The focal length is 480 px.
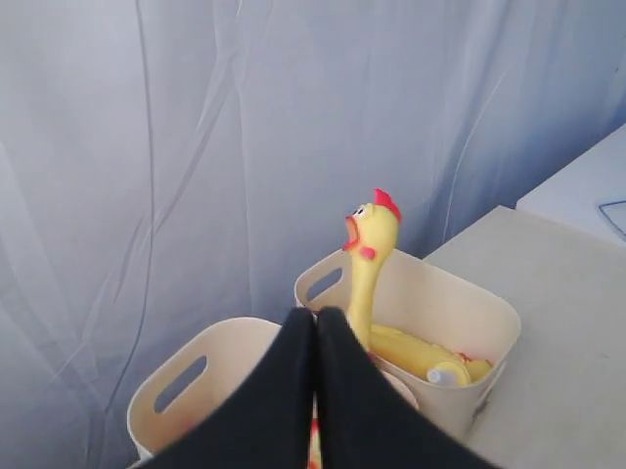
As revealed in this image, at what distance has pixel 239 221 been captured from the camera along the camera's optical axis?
70.0 centimetres

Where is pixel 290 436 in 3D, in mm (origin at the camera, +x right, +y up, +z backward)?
(-3, -30, -66)

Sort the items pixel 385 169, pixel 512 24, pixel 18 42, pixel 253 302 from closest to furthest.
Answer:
pixel 18 42 < pixel 253 302 < pixel 385 169 < pixel 512 24

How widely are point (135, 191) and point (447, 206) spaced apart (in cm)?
76.5

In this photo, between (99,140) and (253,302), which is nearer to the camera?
(99,140)

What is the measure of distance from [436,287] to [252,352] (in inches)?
9.89

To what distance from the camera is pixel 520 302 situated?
0.80 metres

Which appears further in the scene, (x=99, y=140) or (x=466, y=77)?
(x=466, y=77)

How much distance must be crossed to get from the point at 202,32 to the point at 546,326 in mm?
650

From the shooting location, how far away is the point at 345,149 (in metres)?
0.80

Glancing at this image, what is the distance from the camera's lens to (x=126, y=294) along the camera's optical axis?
2.037 ft

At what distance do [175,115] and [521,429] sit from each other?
56.1 centimetres

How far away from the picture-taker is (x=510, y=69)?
3.524 feet

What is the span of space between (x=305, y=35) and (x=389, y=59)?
0.19 m

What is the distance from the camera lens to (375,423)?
7.0 centimetres

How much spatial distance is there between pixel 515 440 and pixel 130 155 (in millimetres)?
560

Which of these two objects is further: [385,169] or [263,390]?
[385,169]

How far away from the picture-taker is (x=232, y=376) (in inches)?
22.58

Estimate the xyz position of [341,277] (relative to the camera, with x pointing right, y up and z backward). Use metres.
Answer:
(0.044, -0.095, -0.708)

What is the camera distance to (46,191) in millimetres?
503

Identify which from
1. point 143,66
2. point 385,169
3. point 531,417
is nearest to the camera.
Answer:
point 143,66

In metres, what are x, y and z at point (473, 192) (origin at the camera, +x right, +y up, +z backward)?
(0.401, 0.049, -1.195)

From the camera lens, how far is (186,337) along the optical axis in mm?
721
